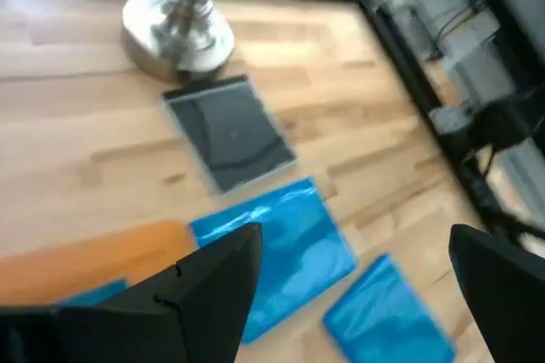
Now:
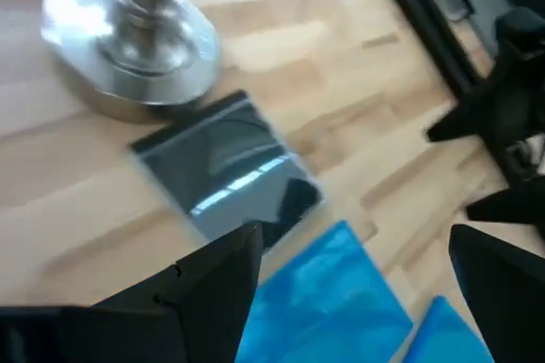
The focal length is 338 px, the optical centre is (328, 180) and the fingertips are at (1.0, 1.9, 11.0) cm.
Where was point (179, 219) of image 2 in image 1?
[188, 148]
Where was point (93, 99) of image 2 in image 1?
[141, 61]
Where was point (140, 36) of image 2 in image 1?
[182, 23]
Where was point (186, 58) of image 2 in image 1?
[209, 44]
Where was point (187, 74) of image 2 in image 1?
[208, 53]
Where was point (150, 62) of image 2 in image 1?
[185, 42]
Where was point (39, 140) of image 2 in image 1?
[101, 80]
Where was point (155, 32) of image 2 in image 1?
[192, 22]
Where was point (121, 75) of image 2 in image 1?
[166, 48]
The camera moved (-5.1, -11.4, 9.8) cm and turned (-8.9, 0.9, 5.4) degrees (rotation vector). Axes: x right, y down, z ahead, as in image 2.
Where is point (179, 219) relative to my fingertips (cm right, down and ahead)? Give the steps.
Same point in image 1: (188, 148)
Lens distortion: small
Without the rotation = (188, 148) rotated by (8.9, -0.9, -5.4) degrees = (173, 108)
Disparity in y = 108 - 219 = -111 px
Pixels from centre = 108 - 180 = -72 px
Depth = (focal length * move down - pixels from centre * move ahead) / disparity = (338 * (-11.4) - (-72) * 9.8) / (-111) = (-3853.2 - (-705.6)) / (-111) = -3147.6 / (-111) = 28.4 cm
Right of the camera = (x - centre x) * depth / focal length = (179 - 328) * 28.4 / 338 = -12.5 cm
Down from the camera = (y - centre y) * depth / focal length = (219 - 180) * 28.4 / 338 = 3.3 cm
From the fingertips = (right, down, depth) - fingertips = (-12.5, 3.3, 28.4) - (1.0, 1.9, 11.0) = (-13.5, 1.4, 17.4) cm
Between the fingers? no
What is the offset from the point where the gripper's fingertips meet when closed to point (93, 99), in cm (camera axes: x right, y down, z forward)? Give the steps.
Same point in image 1: (141, 61)
Lens distortion: small
Without the rotation = (141, 61) rotated by (8.9, -0.9, -5.4) degrees = (107, 17)
Disparity in y = 17 - 99 = -82 px
Pixels from centre = 17 - 180 = -163 px
Depth = (focal length * move down - pixels from centre * move ahead) / disparity = (338 * (-11.4) - (-163) * 9.8) / (-82) = (-3853.2 - (-1597.4)) / (-82) = -2255.8 / (-82) = 27.5 cm
Right of the camera ≈ -19.5 cm
Down from the camera ≈ -6.7 cm
From the fingertips = (right, down, depth) - fingertips = (-19.5, -6.7, 27.5) - (1.0, 1.9, 11.0) = (-20.5, -8.6, 16.5) cm
Between the fingers? no
